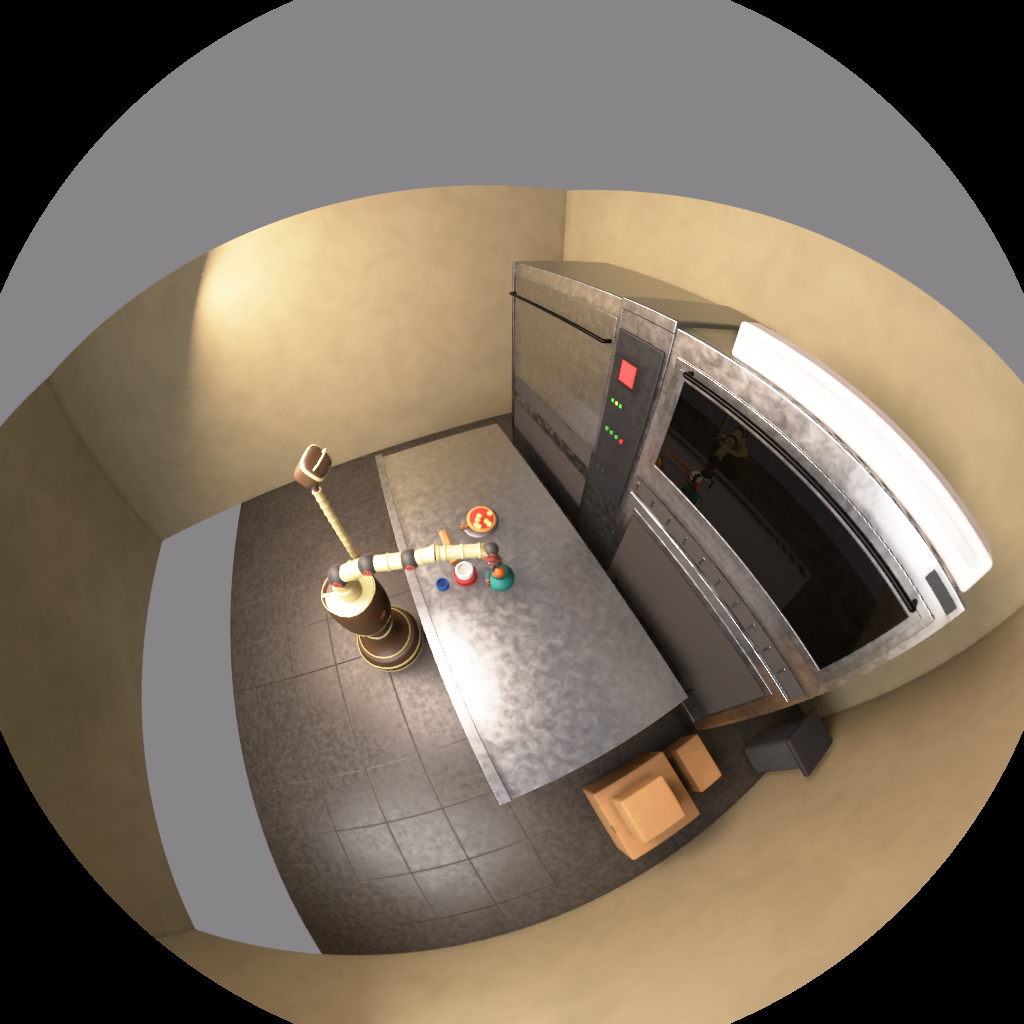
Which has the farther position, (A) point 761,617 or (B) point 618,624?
(B) point 618,624

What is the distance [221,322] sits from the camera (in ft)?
6.567

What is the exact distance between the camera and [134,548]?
7.683 ft

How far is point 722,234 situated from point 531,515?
2.550 m

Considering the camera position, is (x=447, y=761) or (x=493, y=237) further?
(x=493, y=237)

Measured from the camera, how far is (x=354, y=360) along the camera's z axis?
3075mm

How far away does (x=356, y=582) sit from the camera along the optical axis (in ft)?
5.687

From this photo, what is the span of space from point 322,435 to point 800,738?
17.543ft

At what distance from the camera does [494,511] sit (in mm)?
2346

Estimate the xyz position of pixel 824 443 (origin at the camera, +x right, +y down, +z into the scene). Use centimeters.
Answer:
(103.9, -22.8, 75.5)

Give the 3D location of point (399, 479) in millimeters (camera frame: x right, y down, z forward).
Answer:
(-907, -262, 2593)

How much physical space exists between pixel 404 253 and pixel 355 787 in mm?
4616

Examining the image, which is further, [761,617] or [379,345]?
[379,345]

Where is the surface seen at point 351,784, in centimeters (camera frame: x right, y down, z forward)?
(-118.8, 201.7, 170.0)

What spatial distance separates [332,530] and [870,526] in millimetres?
4012

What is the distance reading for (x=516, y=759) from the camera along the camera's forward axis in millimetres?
1351

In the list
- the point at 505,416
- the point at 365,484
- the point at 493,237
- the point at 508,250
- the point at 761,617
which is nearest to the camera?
the point at 761,617

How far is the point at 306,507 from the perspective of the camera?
3426 millimetres

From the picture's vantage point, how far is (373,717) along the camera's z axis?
207.7cm

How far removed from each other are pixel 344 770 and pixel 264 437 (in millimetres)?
3516

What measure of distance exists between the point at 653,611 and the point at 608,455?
3.456 feet

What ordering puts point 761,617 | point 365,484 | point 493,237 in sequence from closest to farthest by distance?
point 761,617
point 493,237
point 365,484

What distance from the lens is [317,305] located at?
2454 mm
